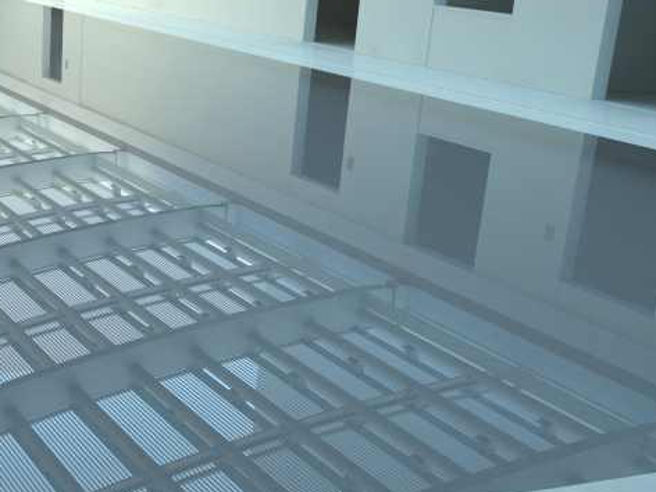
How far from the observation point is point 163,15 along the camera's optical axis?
26519mm

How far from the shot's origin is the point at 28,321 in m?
4.79

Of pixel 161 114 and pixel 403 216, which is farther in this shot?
pixel 161 114

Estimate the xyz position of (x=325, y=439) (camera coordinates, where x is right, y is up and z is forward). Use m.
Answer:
(-0.01, -0.62, 3.88)

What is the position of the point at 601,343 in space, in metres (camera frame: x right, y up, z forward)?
(1.17, -0.43, 5.30)

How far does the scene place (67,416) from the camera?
3844 millimetres

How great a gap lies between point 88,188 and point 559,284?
9.89 ft

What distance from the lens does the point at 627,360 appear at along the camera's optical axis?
510 cm

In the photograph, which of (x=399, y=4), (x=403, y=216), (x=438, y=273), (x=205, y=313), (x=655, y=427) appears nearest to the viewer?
(x=655, y=427)

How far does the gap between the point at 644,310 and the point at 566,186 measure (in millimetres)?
3516

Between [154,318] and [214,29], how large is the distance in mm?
18940

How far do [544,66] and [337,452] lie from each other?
1359 cm

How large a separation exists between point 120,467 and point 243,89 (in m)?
10.8

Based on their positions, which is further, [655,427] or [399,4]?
[399,4]

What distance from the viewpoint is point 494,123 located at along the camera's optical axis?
1301 cm

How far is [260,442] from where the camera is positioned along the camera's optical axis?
3799 millimetres

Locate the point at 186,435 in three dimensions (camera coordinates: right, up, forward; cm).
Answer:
(-45, -60, 379)

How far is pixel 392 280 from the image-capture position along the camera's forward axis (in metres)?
6.05

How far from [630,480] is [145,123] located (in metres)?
7.52

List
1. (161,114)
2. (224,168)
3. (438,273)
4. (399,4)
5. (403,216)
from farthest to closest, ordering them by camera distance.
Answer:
(399,4) → (161,114) → (224,168) → (403,216) → (438,273)

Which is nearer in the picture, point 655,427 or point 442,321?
point 655,427

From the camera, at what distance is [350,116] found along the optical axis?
41.0 feet

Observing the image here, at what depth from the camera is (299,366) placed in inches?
181
